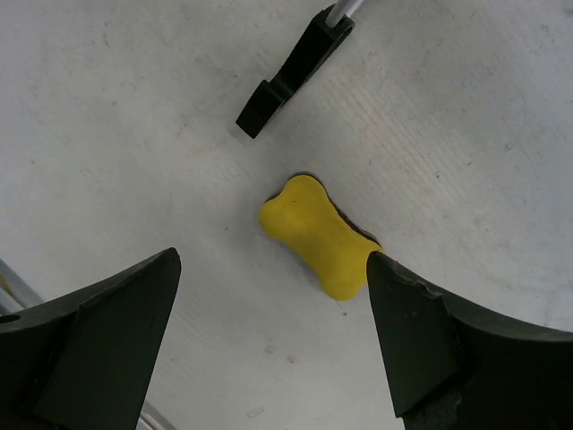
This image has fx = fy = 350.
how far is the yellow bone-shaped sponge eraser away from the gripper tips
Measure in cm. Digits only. 4.6
